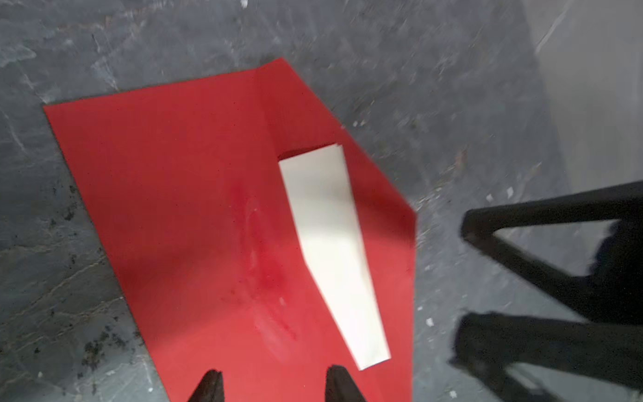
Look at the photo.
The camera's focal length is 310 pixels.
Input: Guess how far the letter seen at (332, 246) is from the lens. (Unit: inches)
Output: I'd say 7.6 in.
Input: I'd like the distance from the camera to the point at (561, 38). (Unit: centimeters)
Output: 51.8 cm from the camera.
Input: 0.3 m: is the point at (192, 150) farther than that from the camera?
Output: No.
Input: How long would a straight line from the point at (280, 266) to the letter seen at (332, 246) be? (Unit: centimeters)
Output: Somewhere around 3.6 cm.
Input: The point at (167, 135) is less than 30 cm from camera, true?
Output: Yes.
